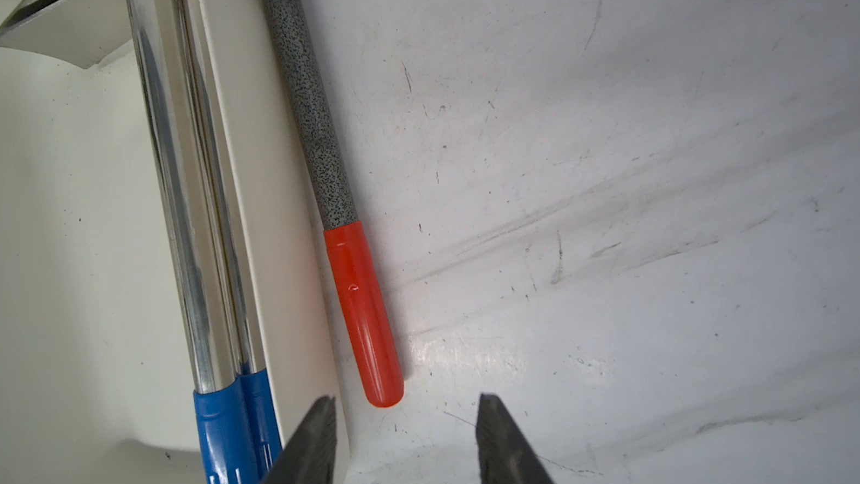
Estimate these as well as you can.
Sideways adjustment for the blue grip at 223,422, in centimeters? Left by 10.6 cm.
Is it an upward or downward move in the gripper's image to point at the blue grip at 223,422? Down.
